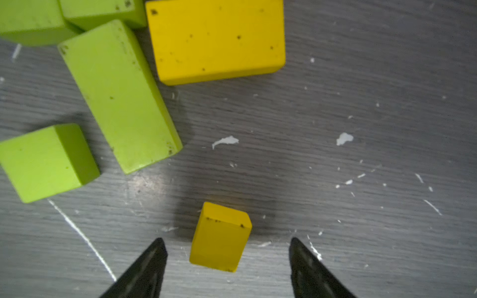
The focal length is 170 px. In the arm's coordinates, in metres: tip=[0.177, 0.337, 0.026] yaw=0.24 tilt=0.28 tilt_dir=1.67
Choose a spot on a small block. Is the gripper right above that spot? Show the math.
Small block: pixel (220, 237)
Spot straight below the gripper: (232, 244)
Gap right in the picture ≈ -0.007 m
Gap up in the picture ≈ 0.005 m
Picture right, in the arm's axes = (cos(yaw), sin(yaw)) = (cos(0.24), sin(0.24)) = (0.971, 0.238)
Picture up, in the arm's axes = (-sin(yaw), cos(yaw)) = (-0.238, 0.971)
Move = gap right * picture right + gap up * picture up = -0.007 * (0.971, 0.238) + 0.005 * (-0.238, 0.971) = (-0.008, 0.003) m
New position = tip + move = (0.177, 0.337) + (-0.008, 0.003) = (0.169, 0.340) m
Distance to move = sqrt((-0.008)^2 + 0.003^2) = 0.009 m
Lined up (within 0.02 m)? 0.009 < 0.02, so yes
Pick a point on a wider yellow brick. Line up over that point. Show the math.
Wider yellow brick: pixel (216, 41)
Spot straight below the gripper: (232, 244)
Gap right in the picture ≈ -0.009 m
Gap up in the picture ≈ 0.099 m
Picture right, in the arm's axes = (cos(yaw), sin(yaw)) = (cos(0.24), sin(0.24)) = (0.971, 0.238)
Picture up, in the arm's axes = (-sin(yaw), cos(yaw)) = (-0.238, 0.971)
Move = gap right * picture right + gap up * picture up = -0.009 * (0.971, 0.238) + 0.099 * (-0.238, 0.971) = (-0.032, 0.094) m
New position = tip + move = (0.177, 0.337) + (-0.032, 0.094) = (0.145, 0.431) m
Distance to move = sqrt((-0.032)^2 + 0.094^2) = 0.099 m
Lined up before moving (within 0.02 m)? 0.099 >= 0.02, so no
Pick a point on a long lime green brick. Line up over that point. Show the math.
Long lime green brick: pixel (119, 95)
Spot straight below the gripper: (232, 244)
Gap right in the picture ≈ -0.053 m
Gap up in the picture ≈ 0.076 m
Picture right, in the arm's axes = (cos(yaw), sin(yaw)) = (cos(0.24), sin(0.24)) = (0.971, 0.238)
Picture up, in the arm's axes = (-sin(yaw), cos(yaw)) = (-0.238, 0.971)
Move = gap right * picture right + gap up * picture up = -0.053 * (0.971, 0.238) + 0.076 * (-0.238, 0.971) = (-0.070, 0.061) m
New position = tip + move = (0.177, 0.337) + (-0.070, 0.061) = (0.107, 0.398) m
Distance to move = sqrt((-0.070)^2 + 0.061^2) = 0.093 m
Lined up before moving (within 0.02 m)? 0.093 >= 0.02, so no
